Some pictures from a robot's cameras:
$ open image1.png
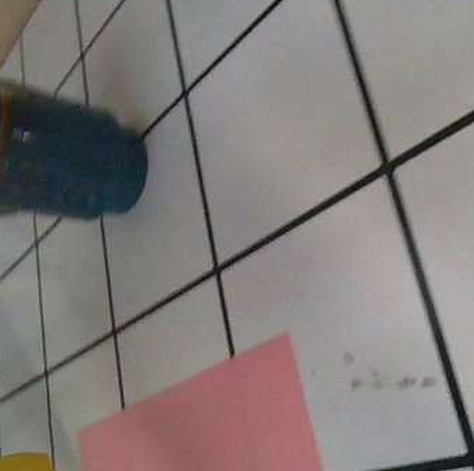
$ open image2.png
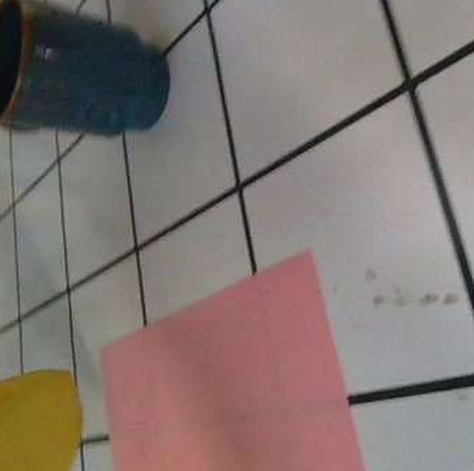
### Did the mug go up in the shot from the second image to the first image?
No.

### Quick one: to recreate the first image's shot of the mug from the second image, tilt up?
Yes.

